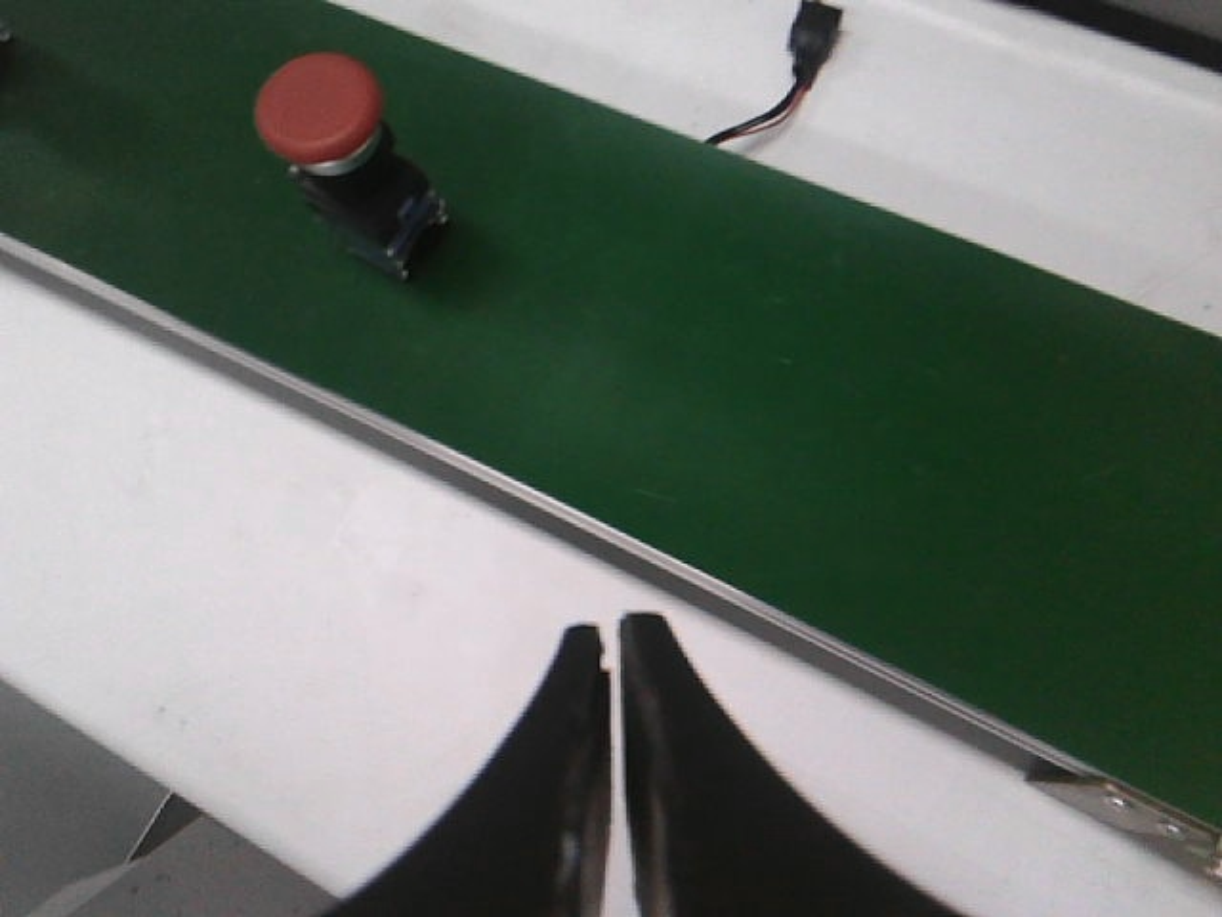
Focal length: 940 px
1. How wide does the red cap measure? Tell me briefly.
Maybe 3.6 cm.
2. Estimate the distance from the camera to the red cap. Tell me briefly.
26.5 cm.
